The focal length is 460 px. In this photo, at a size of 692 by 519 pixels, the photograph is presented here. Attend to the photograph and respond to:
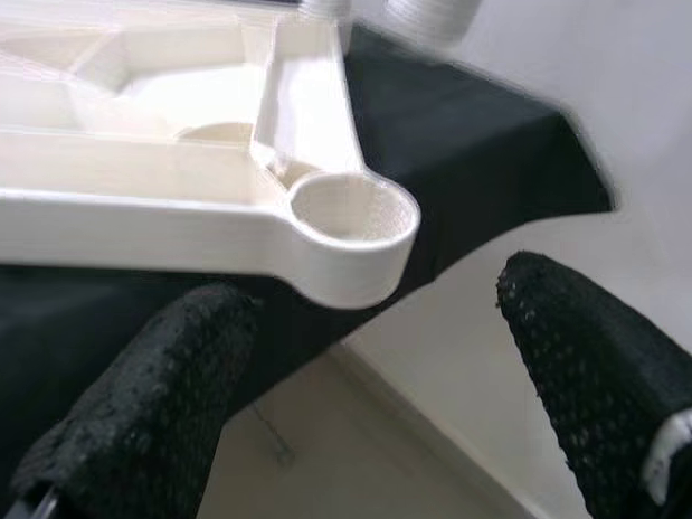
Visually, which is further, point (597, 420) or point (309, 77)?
point (309, 77)

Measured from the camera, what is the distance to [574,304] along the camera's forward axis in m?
0.077

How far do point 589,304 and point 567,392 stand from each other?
0.015m

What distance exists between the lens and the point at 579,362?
0.072 meters

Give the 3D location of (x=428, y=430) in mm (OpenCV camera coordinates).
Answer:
(163, 336, 891)

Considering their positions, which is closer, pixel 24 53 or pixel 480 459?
pixel 24 53

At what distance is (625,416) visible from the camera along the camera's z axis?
62mm

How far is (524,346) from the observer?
8.9 centimetres

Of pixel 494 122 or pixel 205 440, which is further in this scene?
pixel 494 122

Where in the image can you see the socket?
(351, 209)

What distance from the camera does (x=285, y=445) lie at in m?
0.830

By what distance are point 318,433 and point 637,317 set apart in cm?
84.7

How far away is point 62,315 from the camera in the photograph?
6.85 inches

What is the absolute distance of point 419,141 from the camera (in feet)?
0.986

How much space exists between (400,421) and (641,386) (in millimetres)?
890

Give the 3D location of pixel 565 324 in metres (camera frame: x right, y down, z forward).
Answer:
(0.038, 0.011, 0.077)

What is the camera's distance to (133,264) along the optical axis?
0.606 ft
